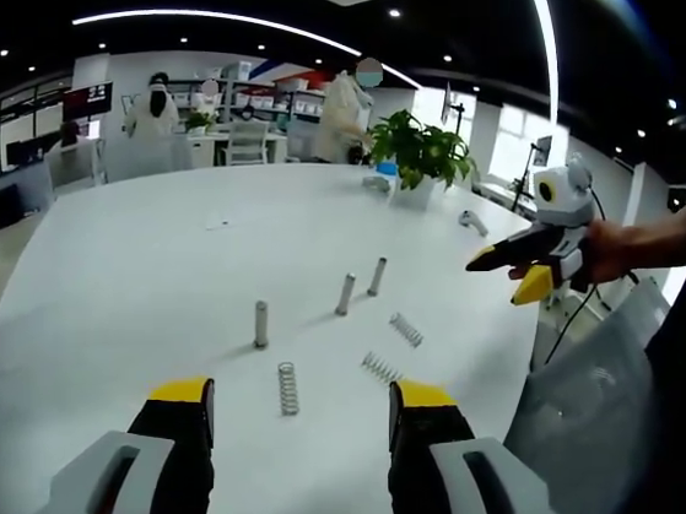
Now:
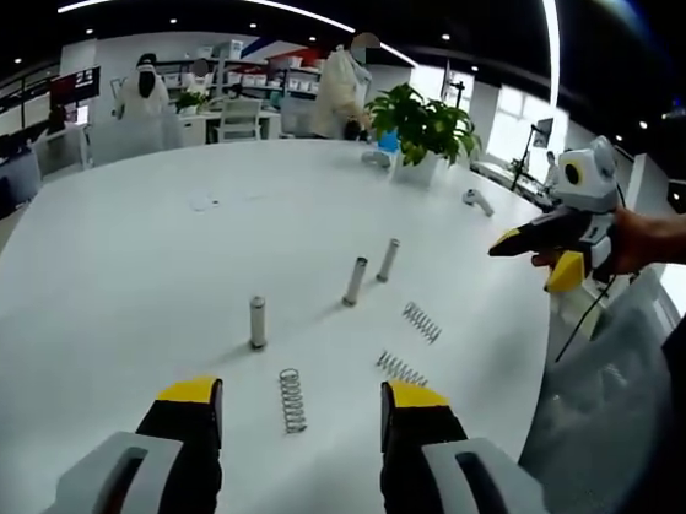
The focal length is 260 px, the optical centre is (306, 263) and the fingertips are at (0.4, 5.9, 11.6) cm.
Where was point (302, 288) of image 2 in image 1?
[299, 299]
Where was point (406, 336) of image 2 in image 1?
[392, 342]
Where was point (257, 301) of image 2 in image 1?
[260, 304]
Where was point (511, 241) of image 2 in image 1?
[487, 256]
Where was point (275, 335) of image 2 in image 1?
[276, 336]
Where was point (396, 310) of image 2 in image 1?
[383, 320]
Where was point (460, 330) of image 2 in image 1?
[447, 338]
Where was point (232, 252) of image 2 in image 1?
[238, 266]
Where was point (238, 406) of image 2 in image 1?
[238, 400]
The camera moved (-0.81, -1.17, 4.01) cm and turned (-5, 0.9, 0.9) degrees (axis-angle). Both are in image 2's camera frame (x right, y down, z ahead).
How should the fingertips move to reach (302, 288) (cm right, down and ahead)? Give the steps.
Same point in image 1: (299, 299)
Lens distortion: small
With the camera's turn undone = (299, 299) rotated by (5, -0.9, -0.9) degrees = (295, 276)
Shift in y = 276 − 288 = -12 px
Pixels from centre = 276 − 263 = 13 px
Depth = (focal length × move down − pixels from centre × move ahead) / shift = (260 × (-1.17) − 13 × 4.01) / (-12) = (-304.2 − 52.13) / (-12) = -356.33 / (-12) = 29.7 cm
Right of the camera = (x − centre x) × depth / focal length = (302 − 306) × 29.7 / 260 = -0.5 cm
Down from the camera = (y − centre y) × depth / focal length = (288 − 263) × 29.7 / 260 = 2.9 cm
From the fingertips = (right, down, depth) − fingertips = (-0.5, 2.9, 29.7) − (0.4, 5.9, 11.6) = (-0.9, -3.0, 18.1) cm
Between the fingers? no
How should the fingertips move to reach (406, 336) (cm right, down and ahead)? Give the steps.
Same point in image 1: (392, 342)
Lens distortion: small
With the camera's turn undone = (392, 342) rotated by (5, -0.9, -0.9) degrees = (387, 316)
Shift in y = 316 − 336 = -20 px
Pixels from centre = 316 − 263 = 53 px
Depth = (focal length × move down − pixels from centre × move ahead) / shift = (260 × (-1.17) − 53 × 4.01) / (-20) = (-304.2 − 212.53) / (-20) = -516.73 / (-20) = 25.8 cm
Right of the camera ≈ 10.9 cm
Down from the camera ≈ 7.9 cm
From the fingertips = (right, down, depth) − fingertips = (10.9, 7.9, 25.8) − (0.4, 5.9, 11.6) = (10.5, 2.0, 14.2) cm
Between the fingers? no
